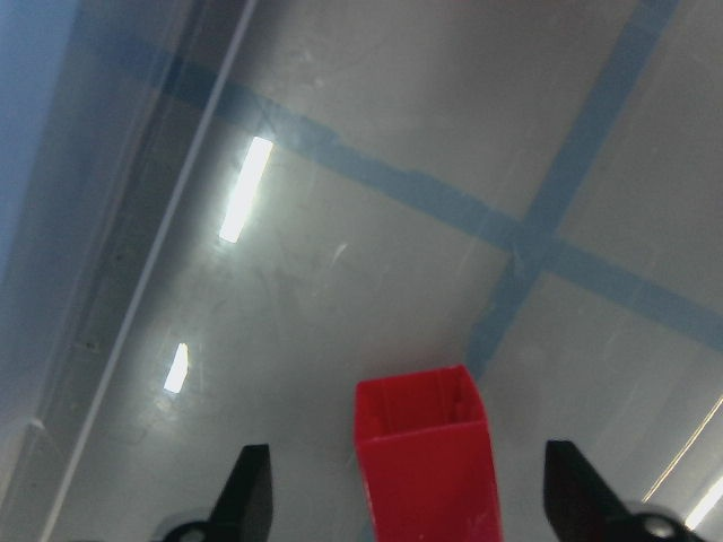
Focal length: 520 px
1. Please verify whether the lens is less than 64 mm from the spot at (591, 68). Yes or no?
No
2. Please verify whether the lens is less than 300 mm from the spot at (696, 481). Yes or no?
Yes
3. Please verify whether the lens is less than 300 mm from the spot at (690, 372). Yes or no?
Yes
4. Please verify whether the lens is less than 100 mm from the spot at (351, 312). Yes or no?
No
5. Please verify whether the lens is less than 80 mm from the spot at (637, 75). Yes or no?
No
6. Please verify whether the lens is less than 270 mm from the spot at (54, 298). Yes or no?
Yes
